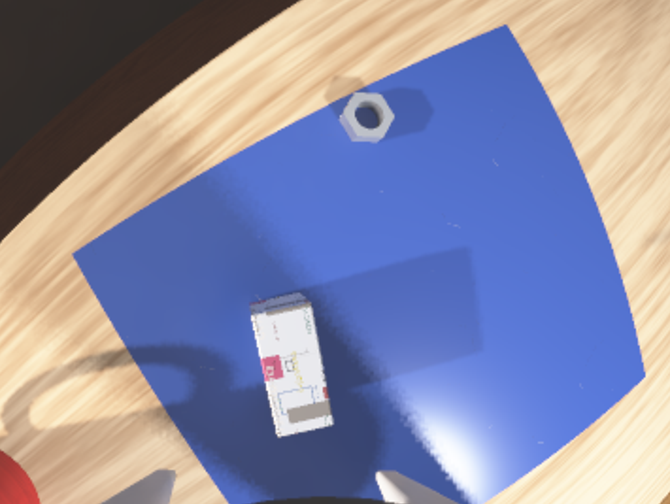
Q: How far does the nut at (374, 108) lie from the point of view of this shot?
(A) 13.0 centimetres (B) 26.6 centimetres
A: B
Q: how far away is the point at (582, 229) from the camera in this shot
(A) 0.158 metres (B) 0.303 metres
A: B
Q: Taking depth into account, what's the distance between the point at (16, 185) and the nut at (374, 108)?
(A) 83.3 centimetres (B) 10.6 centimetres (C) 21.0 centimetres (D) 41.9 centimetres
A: A
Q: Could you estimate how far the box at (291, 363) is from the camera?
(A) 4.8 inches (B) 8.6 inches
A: B
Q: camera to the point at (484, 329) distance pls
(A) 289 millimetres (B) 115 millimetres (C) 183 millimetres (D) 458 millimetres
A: A
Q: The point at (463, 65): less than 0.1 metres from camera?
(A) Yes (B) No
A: B
